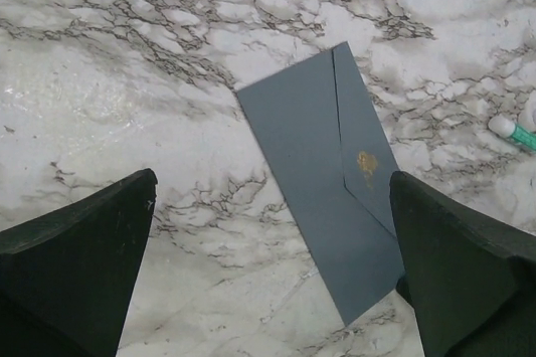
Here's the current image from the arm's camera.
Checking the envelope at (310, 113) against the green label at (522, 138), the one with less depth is the envelope.
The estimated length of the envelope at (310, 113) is 22.0 centimeters.
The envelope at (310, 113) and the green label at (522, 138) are 23.6 centimeters apart.
